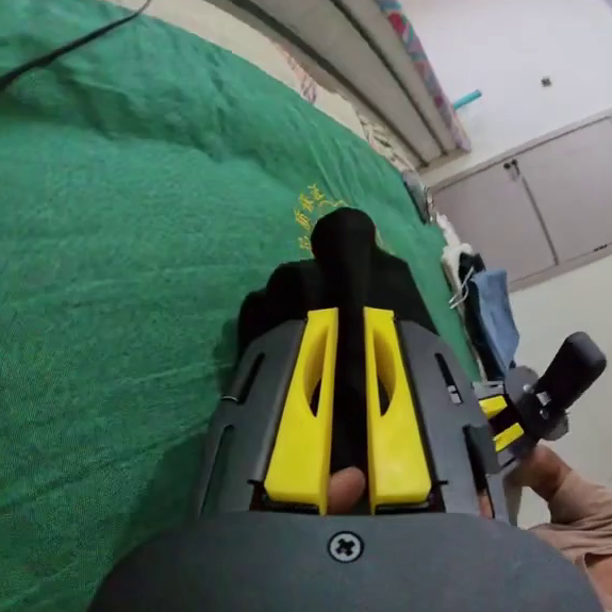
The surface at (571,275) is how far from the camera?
~1.90 m.
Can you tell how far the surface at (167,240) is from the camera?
~0.23 m.
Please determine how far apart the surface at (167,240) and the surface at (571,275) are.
~2.90 m.
